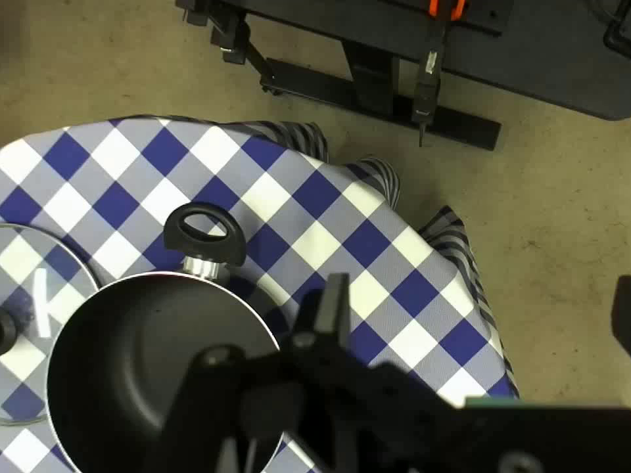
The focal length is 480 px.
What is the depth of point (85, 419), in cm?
51.2
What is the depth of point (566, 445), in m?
0.087
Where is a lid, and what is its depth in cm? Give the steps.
Pixel: (29, 278)
Opposite edges: (32, 228), (32, 422)
Size in pixels = 422 - 228 = 194 px
Actual size ≈ 23.5 cm
Distance = focal length * actual size / size in pixels = 480 * 23.5 / 194 = 58.1 cm
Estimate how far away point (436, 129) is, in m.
1.185
